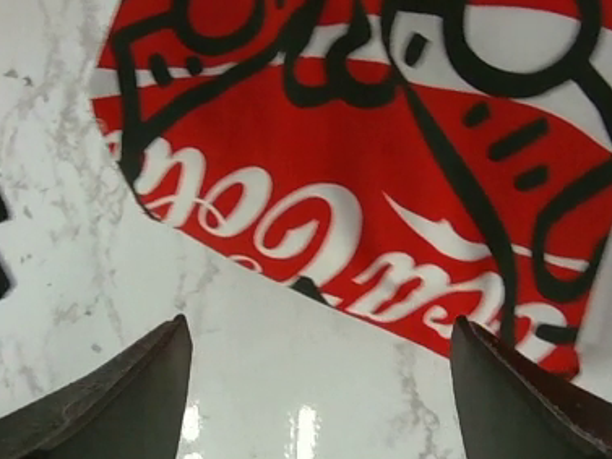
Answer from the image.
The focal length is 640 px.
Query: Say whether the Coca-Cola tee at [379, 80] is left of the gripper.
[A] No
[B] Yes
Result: [A] No
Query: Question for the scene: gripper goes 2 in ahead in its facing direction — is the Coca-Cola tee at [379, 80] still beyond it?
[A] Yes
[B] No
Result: [A] Yes
